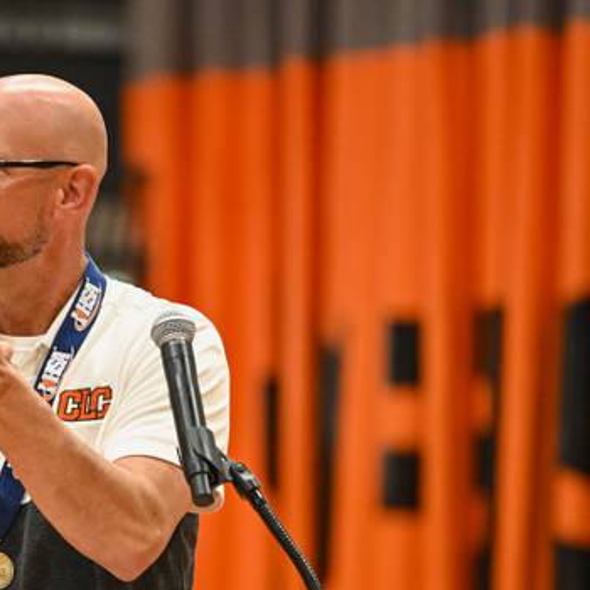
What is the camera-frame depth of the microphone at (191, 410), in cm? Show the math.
Edge pixels: (168, 308), (212, 507)
Physical size across the view ≈ 21.1 cm
Apparent size = √((212 − 168)² + (507 − 308)²) = 204 px
Focal length ≈ 6700 px
Depth = focal length × physical size ÷ apparent size = 6700 × 21.1 ÷ 204 = 693.0 cm
